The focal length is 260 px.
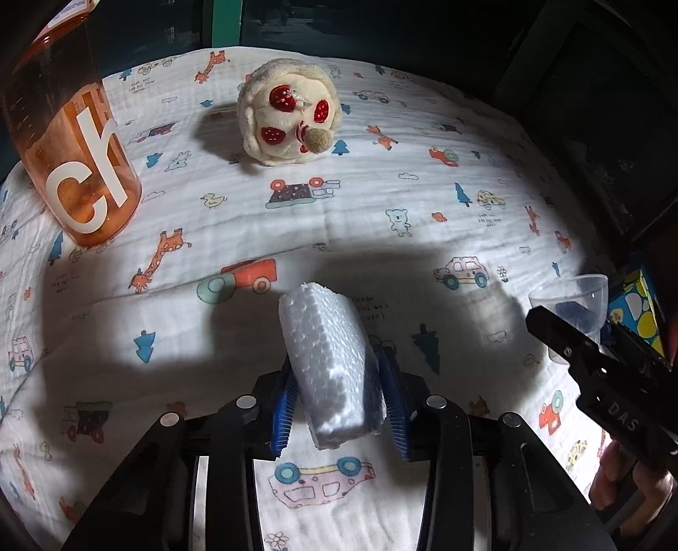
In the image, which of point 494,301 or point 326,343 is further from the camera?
point 494,301

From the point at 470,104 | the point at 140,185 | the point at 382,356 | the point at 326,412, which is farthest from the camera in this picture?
the point at 470,104

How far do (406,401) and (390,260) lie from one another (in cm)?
11.2

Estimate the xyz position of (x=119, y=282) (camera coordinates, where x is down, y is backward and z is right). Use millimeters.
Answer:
(-4, -128, -144)

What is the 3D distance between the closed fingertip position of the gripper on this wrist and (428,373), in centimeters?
6.0

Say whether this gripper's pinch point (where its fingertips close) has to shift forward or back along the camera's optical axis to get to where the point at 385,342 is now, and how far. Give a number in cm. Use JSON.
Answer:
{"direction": "forward", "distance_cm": 1.9}

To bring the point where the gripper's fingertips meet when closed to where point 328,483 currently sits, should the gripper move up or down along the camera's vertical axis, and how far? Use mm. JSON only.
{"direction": "down", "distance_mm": 67}

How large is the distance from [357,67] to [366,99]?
84 millimetres

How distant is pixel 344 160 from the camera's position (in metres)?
0.212

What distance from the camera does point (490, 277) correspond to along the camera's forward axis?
19.0 cm

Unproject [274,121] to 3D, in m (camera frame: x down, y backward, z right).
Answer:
(-0.111, -0.145, -0.043)

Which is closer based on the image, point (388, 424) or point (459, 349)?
point (388, 424)

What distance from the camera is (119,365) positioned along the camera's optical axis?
4.23 inches

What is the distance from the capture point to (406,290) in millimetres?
168

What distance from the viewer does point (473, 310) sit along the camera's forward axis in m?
0.172

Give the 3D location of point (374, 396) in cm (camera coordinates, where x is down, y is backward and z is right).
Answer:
(4.5, -10.1, 1.5)

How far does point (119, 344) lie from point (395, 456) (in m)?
0.173

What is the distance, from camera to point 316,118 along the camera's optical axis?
6.07 inches

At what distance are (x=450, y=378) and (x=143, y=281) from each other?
0.205 metres

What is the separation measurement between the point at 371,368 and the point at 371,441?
0.050m

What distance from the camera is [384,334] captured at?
15.2 centimetres

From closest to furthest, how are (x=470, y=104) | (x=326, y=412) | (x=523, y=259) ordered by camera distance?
1. (x=326, y=412)
2. (x=523, y=259)
3. (x=470, y=104)

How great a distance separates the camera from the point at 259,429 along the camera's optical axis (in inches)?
2.69

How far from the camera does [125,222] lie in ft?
0.463

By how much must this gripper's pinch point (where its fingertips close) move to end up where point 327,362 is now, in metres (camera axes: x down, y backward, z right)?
(-0.008, 0.037, -0.004)

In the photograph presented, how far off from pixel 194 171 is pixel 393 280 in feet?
0.593

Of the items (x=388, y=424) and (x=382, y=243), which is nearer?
(x=388, y=424)
